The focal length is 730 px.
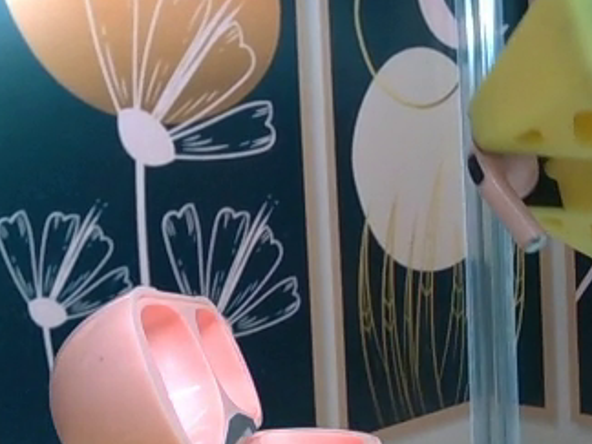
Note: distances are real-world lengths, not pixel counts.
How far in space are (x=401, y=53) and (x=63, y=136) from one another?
1.329 feet

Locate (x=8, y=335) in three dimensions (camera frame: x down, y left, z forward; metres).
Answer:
(0.081, 0.205, 0.508)

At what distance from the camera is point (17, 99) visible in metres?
0.52

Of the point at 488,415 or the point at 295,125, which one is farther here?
the point at 488,415

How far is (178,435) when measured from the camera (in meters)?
0.07

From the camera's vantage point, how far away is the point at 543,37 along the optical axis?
144 millimetres

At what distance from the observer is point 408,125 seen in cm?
80.6

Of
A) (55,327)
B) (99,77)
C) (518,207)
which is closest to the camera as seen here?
(518,207)

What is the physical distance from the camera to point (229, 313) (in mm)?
635

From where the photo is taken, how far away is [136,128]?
583 millimetres

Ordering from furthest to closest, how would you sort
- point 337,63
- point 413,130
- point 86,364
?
point 413,130, point 337,63, point 86,364

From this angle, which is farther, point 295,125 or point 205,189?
point 295,125

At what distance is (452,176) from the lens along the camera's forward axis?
33.61 inches

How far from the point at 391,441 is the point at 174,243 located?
0.35 meters

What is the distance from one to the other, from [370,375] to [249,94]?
1.028 ft

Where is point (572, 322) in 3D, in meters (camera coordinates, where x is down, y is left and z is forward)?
(0.113, -0.309, 0.805)

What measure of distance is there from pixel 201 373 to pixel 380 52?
729mm

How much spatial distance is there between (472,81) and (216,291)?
42.8cm

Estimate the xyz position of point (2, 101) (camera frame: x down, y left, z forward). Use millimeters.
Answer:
(-85, 208, 515)

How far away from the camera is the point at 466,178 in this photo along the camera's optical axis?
0.87m

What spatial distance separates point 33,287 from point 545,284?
1.863ft

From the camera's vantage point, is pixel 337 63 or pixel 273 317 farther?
pixel 337 63

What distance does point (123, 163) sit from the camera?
574 mm
